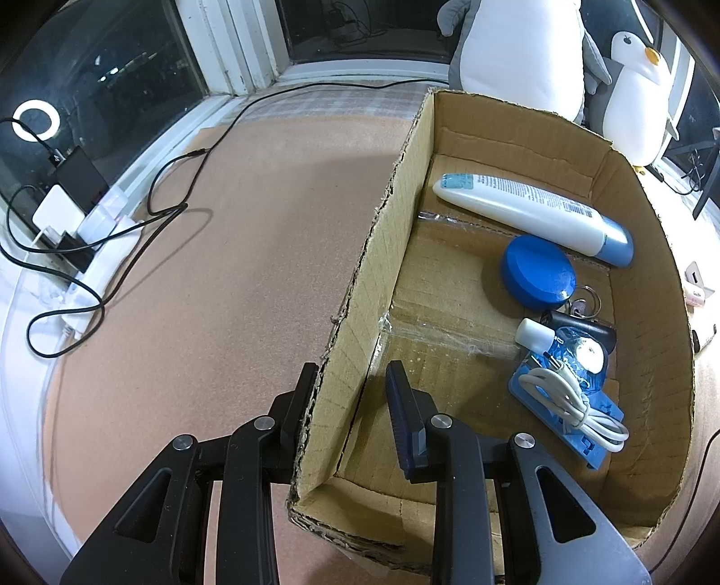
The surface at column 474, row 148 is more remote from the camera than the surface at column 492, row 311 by 5.0 centimeters.
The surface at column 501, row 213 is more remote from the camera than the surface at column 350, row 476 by 3.0 centimeters.
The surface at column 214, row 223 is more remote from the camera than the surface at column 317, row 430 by 12.7 centimeters.
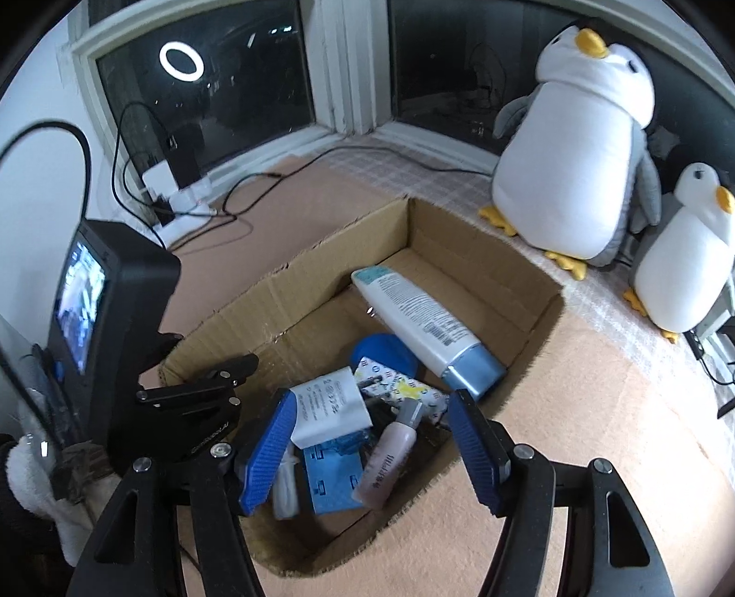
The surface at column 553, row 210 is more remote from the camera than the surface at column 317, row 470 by 8.4 centimeters.
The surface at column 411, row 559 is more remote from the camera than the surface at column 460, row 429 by 3.8 centimeters.
